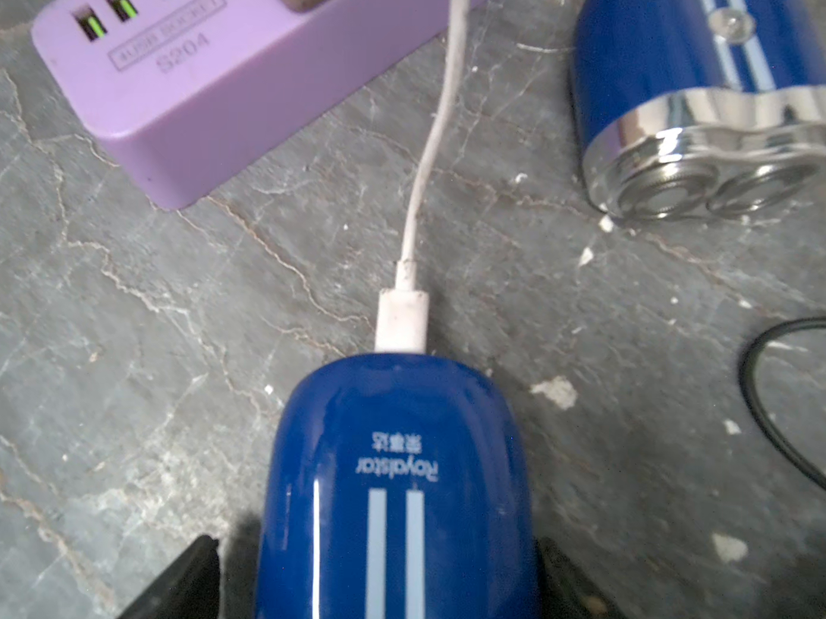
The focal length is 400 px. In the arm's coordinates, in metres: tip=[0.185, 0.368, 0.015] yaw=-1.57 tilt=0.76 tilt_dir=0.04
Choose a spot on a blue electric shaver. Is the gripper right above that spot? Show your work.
Blue electric shaver: at (397, 511)
Where the gripper would land: (381, 553)
Offset right in the image ≈ 0.003 m
Offset up in the image ≈ 0.012 m
Image right, in the arm's axes = (cos(yaw), sin(yaw)) = (cos(-1.57), sin(-1.57)) = (0.001, -1.000)
Image up, in the arm's axes = (-sin(yaw), cos(yaw)) = (1.000, 0.001)
Move = offset right * image right + offset up * image up = 0.003 * (0.001, -1.000) + 0.012 * (1.000, 0.001) = (0.012, -0.003) m
Goal = tip + move = (0.185, 0.368) + (0.012, -0.003) = (0.197, 0.365) m
Distance to move = sqrt(0.012^2 + (-0.003)^2) = 0.012 m
Lined up (within 0.02 m)? 0.012 < 0.02, so yes
